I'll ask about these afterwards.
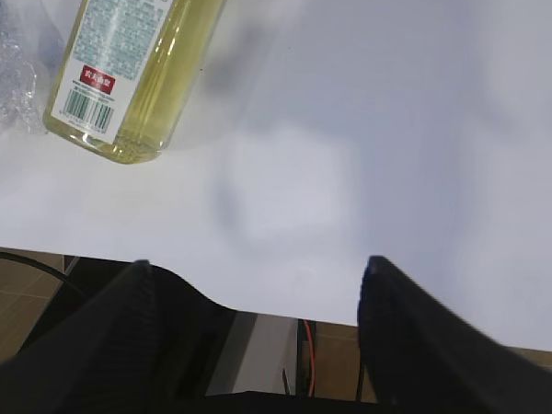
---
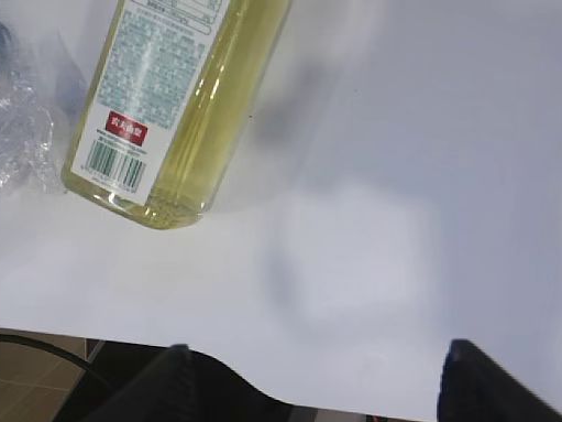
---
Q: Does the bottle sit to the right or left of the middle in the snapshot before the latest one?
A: left
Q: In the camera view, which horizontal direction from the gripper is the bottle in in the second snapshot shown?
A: left
